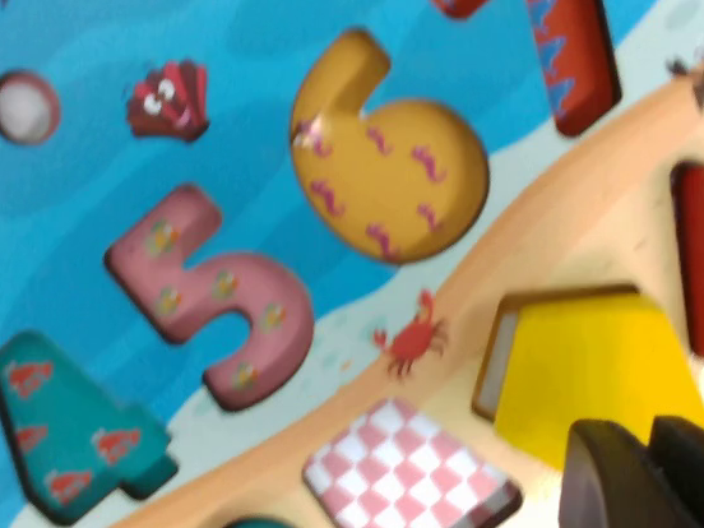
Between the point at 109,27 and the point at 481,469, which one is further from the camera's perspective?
the point at 481,469

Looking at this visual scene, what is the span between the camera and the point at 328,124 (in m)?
0.132

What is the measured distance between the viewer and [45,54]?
0.127 metres

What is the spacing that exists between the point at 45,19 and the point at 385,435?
0.094m

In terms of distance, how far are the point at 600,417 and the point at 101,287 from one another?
0.291 ft

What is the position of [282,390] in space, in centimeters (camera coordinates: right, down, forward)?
(-1.3, 2.3, 14.1)

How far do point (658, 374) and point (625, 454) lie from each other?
0.126 feet

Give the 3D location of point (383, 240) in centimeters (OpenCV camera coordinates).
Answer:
(0.5, -0.4, 13.6)

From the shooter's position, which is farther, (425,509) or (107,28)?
(425,509)

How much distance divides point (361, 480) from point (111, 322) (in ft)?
0.183

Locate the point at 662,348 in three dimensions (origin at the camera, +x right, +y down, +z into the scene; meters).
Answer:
(0.052, 0.014, 0.132)

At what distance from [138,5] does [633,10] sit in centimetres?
8.0

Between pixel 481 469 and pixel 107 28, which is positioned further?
pixel 481 469

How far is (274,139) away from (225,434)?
0.179 feet

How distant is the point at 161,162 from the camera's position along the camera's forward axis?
131mm

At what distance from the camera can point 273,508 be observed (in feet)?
0.477

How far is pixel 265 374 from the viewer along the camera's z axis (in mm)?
140

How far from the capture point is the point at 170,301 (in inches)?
5.38

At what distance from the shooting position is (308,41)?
128mm

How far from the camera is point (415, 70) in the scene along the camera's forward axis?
0.425ft

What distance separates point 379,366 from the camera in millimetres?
140
